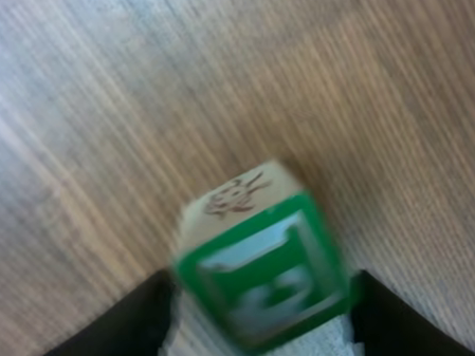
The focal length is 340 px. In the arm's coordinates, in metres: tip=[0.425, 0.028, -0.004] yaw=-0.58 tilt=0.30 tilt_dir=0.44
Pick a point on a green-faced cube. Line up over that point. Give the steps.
Green-faced cube: at (259, 270)
Where the gripper would land: (260, 287)
Gap right in the picture ≈ -0.003 m
Gap up in the picture ≈ 0.016 m
Picture right, in the arm's axes = (cos(yaw), sin(yaw)) = (cos(-0.58), sin(-0.58)) = (0.836, -0.548)
Picture up, in the arm's axes = (-sin(yaw), cos(yaw)) = (0.548, 0.836)
Move = gap right × picture right + gap up × picture up = -0.003 × (0.836, -0.548) + 0.016 × (0.548, 0.836) = (0.006, 0.015) m
Goal = tip + move = (0.425, 0.028) + (0.006, 0.015) = (0.431, 0.043) m
Distance to move = √(0.006² + 0.015²) = 0.016 m
Lined up already (within 0.02 m)? 0.016 < 0.02, so yes
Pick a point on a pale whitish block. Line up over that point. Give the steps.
Pale whitish block: at (267, 185)
Where the gripper would land: (260, 287)
Gap right in the picture ≈ 0.001 m
Gap up in the picture ≈ 0.032 m
Picture right, in the arm's axes = (cos(yaw), sin(yaw)) = (cos(-0.58), sin(-0.58)) = (0.836, -0.548)
Picture up, in the arm's axes = (-sin(yaw), cos(yaw)) = (0.548, 0.836)
Move = gap right × picture right + gap up × picture up = 0.001 × (0.836, -0.548) + 0.032 × (0.548, 0.836) = (0.018, 0.026) m
Goal = tip + move = (0.425, 0.028) + (0.018, 0.026) = (0.443, 0.054) m
Distance to move = √(0.018² + 0.026²) = 0.032 m
Lined up already (within 0.02 m)? 0.032 ≥ 0.02, so no
